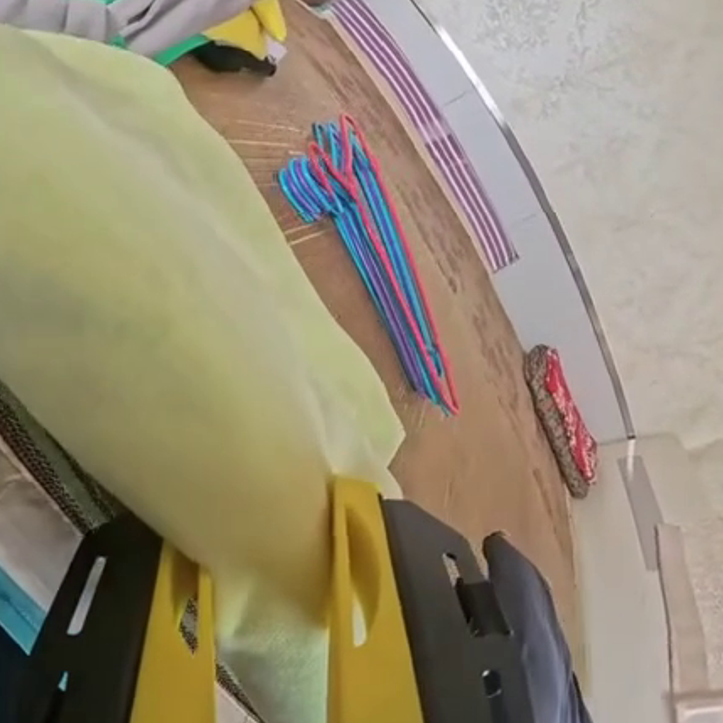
Operator: Does the camera see the spot at pixel 492,491 at a greater distance than the spot at pixel 546,287? Return a boolean.
Robot: False
Operator: How far is the spot at pixel 678,498 from where the picture was taken? (in centimeters) No need to be exact. Leave out the unit.
Robot: 180
Operator: Estimate how far from the lens the spot at pixel 604,390 is. (in centimeters) No need to be exact. Leave out the unit.
Robot: 223
Operator: Depth difference? the spot at pixel 607,122 vs. the spot at pixel 696,548. (in centimeters) No need to be exact. Leave out the unit.
Robot: 28
Operator: Please report the distance between the lens and the spot at pixel 676,339. (in centimeters) No need to be exact. Leave out the unit.
Robot: 203
Operator: How far apart, point to point, are the spot at pixel 678,498 and the spot at pixel 492,491? (in centimeters) No need to be exact. Leave out the unit.
Robot: 153
